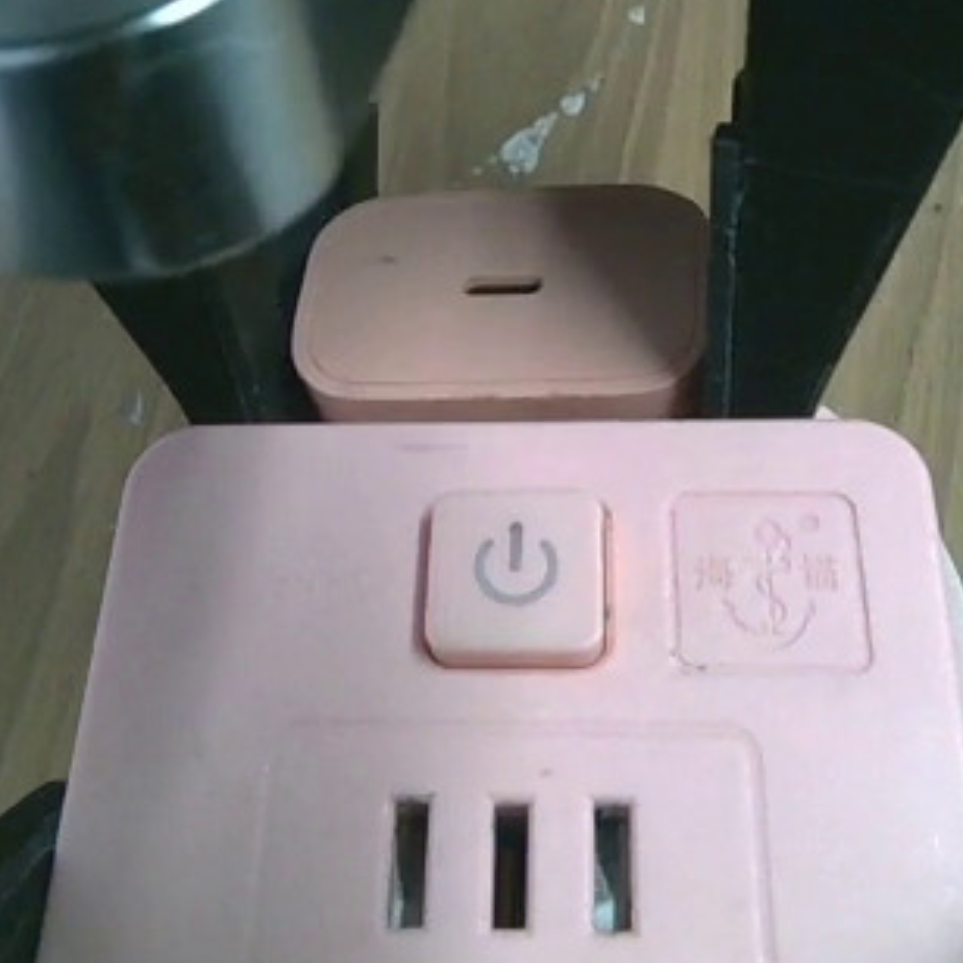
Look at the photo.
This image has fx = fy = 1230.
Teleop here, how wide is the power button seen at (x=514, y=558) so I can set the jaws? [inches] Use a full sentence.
To grasp the power button seen at (x=514, y=558), the gripper must open about 0.5in.
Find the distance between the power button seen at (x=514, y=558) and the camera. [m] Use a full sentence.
Seen from the camera, the power button seen at (x=514, y=558) lies at a depth of 0.083m.
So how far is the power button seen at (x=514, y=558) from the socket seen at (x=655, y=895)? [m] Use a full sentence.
The vector from the power button seen at (x=514, y=558) to the socket seen at (x=655, y=895) has a length of 0.023m.
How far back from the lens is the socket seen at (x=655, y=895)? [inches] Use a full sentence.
Along the camera's viewing axis, the socket seen at (x=655, y=895) is 2.9in out.
